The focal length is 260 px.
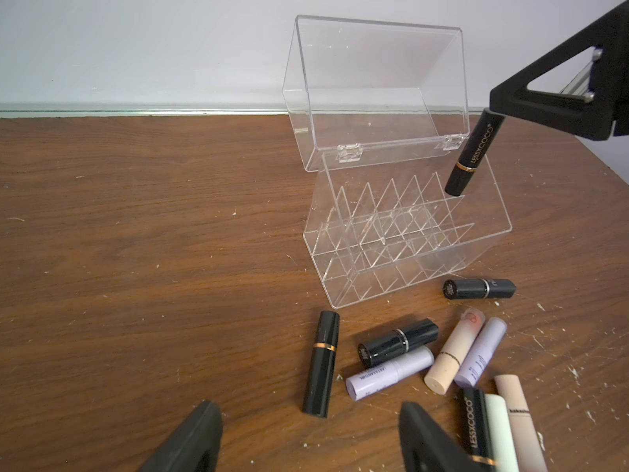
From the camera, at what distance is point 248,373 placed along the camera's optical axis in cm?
20.8

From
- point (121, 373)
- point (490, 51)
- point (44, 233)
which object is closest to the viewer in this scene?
point (121, 373)

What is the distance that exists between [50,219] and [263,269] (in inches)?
8.20

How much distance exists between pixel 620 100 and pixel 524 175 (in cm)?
34.9

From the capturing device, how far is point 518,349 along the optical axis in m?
0.27

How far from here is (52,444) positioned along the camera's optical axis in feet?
0.53

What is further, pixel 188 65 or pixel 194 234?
pixel 188 65

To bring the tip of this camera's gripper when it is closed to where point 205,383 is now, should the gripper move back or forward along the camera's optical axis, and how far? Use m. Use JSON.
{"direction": "forward", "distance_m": 0.107}

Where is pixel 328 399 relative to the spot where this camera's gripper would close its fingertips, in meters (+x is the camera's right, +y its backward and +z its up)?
(0.014, -0.108, -0.062)

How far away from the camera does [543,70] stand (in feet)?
0.65

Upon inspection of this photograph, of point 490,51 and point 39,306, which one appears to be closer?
point 39,306

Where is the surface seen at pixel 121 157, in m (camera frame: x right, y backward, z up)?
(-0.225, -0.309, 0.084)

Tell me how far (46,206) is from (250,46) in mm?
302

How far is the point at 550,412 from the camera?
244 millimetres

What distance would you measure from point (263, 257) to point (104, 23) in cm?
31.3

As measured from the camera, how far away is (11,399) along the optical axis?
16.9 cm

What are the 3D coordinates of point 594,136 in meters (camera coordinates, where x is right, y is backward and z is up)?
(0.178, -0.180, 0.059)

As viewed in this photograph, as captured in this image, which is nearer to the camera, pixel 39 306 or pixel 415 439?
pixel 415 439

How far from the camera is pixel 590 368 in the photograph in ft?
0.92

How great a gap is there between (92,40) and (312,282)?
0.37 meters

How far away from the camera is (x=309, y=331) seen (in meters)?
0.24

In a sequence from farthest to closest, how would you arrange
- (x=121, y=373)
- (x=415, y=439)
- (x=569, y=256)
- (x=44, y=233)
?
(x=569, y=256)
(x=44, y=233)
(x=121, y=373)
(x=415, y=439)

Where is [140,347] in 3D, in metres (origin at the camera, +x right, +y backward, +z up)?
(-0.139, -0.203, -0.084)

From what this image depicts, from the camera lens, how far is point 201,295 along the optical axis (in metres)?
0.24

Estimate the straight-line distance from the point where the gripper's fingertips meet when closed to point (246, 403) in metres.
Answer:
0.13

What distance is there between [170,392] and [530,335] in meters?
0.36

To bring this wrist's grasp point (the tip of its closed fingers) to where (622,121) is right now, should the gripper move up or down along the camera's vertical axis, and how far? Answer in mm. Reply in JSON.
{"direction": "up", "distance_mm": 122}
